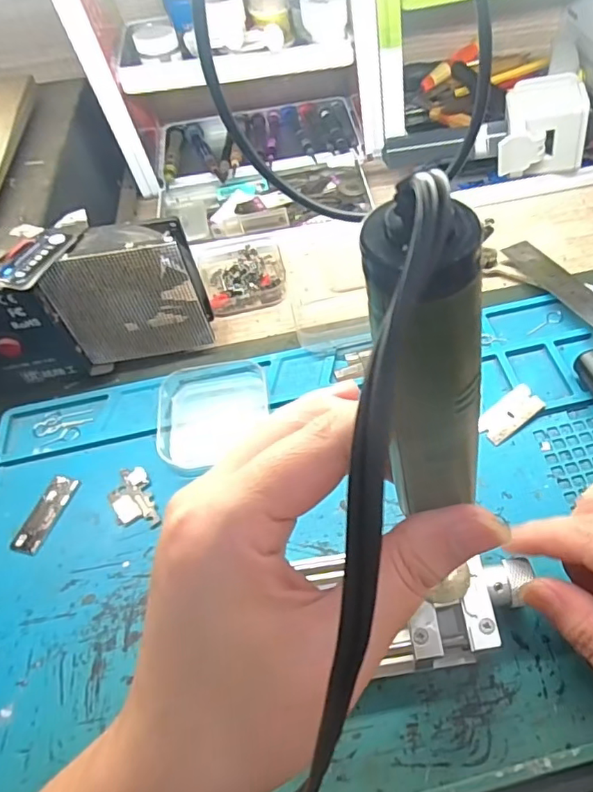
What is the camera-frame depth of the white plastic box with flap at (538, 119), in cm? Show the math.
Edges: (543, 76), (543, 174)
Physical size across the line of sight ~ 7.7 cm
Size in the image = 174 - 76 = 98 px
Focal length ~ 540 px
Depth = focal length * physical size / size in the image = 540 * 7.7 / 98 = 42.4 cm
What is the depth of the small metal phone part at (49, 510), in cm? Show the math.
Edges: (69, 477), (20, 553)
Physical size across the line of sight ~ 4.9 cm
Size in the image = sqrt((69 - 20)**2 + (553 - 477)**2) = 90 px
Depth = focal length * physical size / size in the image = 540 * 4.9 / 90 = 29.4 cm
